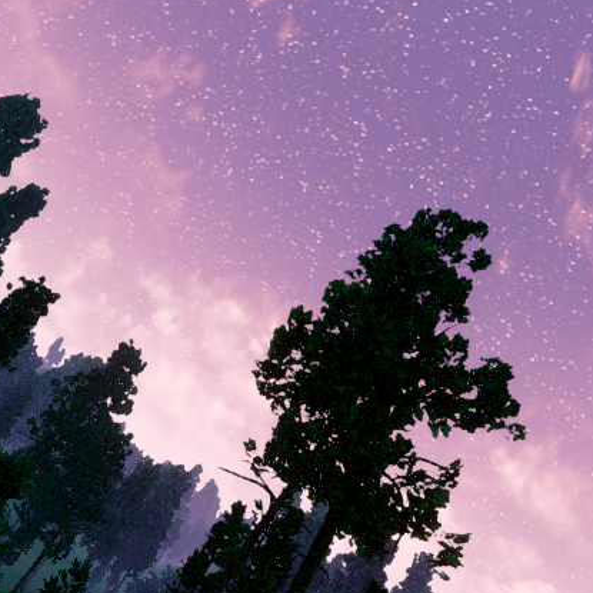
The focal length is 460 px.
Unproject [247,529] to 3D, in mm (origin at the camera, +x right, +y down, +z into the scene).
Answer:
(-3064, 14206, 27350)

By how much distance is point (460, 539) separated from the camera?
22.4 meters

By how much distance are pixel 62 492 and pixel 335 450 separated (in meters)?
54.0

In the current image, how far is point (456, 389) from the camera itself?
26289 mm

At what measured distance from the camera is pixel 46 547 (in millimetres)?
59288

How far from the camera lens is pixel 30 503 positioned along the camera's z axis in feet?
239

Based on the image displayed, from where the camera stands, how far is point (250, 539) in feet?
83.8

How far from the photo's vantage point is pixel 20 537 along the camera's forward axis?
231 ft

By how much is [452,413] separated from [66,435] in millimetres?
64380

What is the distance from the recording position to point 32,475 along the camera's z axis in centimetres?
1509

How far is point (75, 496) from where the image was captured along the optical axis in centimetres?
6686

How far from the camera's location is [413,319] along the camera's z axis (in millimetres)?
26194

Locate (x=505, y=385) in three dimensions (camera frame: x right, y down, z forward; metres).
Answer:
(11.45, 5.04, 27.33)

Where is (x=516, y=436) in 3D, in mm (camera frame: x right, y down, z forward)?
(12580, 8242, 28463)
